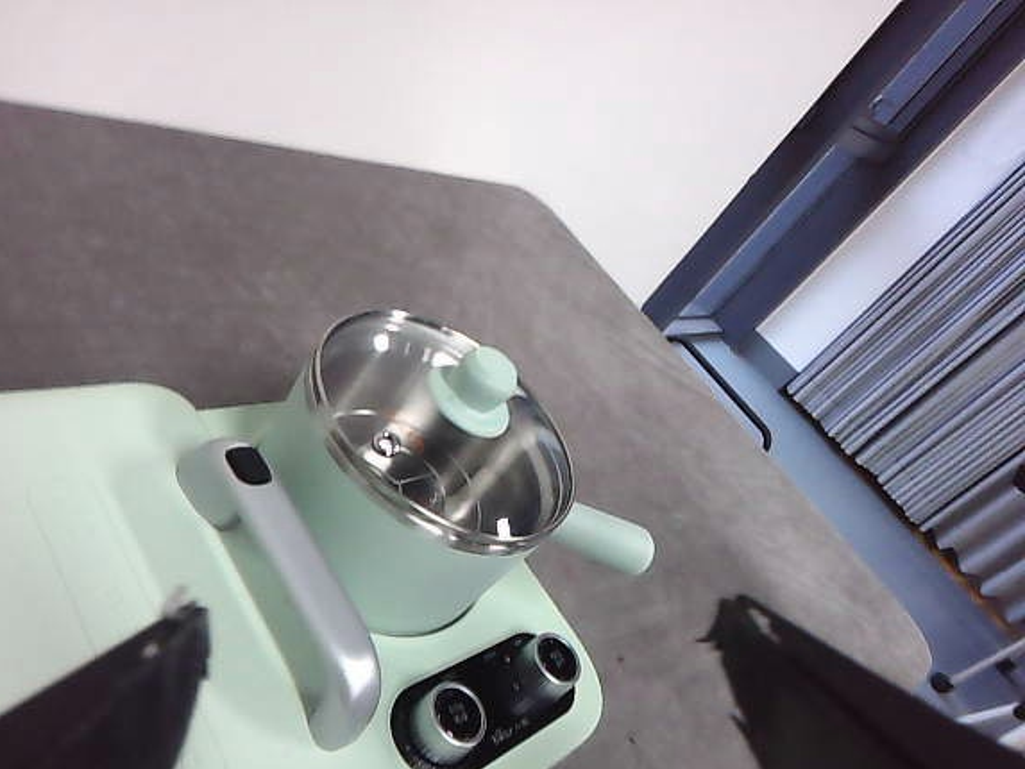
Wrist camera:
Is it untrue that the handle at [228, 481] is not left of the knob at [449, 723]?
Yes

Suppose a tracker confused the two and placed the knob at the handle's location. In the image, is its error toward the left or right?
Left

